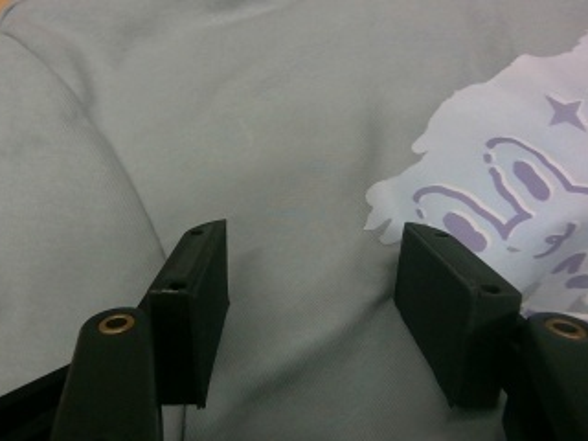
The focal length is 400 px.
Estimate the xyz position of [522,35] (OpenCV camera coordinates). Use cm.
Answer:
(8.6, -7.0, 15.4)

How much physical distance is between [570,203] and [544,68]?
0.062 meters

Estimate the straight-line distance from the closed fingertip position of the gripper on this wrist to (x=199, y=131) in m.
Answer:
0.049

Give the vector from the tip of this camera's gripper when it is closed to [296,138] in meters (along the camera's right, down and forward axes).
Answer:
(-0.004, -0.031, 0.008)

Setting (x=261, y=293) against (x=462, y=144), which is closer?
(x=261, y=293)

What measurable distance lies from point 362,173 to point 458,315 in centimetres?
5.1

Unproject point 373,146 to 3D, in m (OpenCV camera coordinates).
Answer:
(0.024, -0.022, 0.121)

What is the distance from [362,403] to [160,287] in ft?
0.163

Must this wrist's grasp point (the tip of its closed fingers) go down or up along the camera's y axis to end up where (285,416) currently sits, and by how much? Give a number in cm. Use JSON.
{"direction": "down", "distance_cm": 3.5}

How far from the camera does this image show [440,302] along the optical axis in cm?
8.1

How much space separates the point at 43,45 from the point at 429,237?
6.17 inches

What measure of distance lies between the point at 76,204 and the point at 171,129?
0.038 m

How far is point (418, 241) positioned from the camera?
0.090 metres

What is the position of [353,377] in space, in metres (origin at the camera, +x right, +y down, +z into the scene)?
(0.013, 0.035, 0.088)

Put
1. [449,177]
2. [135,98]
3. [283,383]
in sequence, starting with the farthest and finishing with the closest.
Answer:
[135,98], [449,177], [283,383]

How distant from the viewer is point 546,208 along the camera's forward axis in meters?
0.103

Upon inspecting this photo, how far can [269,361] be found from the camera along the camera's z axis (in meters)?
0.087

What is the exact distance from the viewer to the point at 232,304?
9.5 centimetres

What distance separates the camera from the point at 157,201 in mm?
108

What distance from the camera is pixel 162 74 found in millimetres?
144

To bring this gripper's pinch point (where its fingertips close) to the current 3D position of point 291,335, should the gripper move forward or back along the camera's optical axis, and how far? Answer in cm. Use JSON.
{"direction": "back", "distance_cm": 2.3}

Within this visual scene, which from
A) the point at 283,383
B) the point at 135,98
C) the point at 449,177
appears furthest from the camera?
the point at 135,98

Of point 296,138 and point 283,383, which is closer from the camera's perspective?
point 283,383

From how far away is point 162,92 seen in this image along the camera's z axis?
5.53 inches

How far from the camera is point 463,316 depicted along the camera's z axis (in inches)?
2.89

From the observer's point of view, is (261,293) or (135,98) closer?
(261,293)

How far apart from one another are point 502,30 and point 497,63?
0.025m
